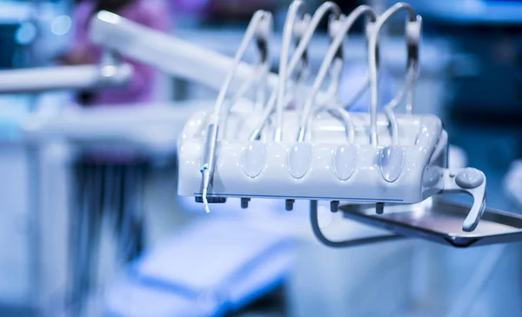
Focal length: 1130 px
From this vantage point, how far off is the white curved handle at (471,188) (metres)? The depth is 2.14 metres.
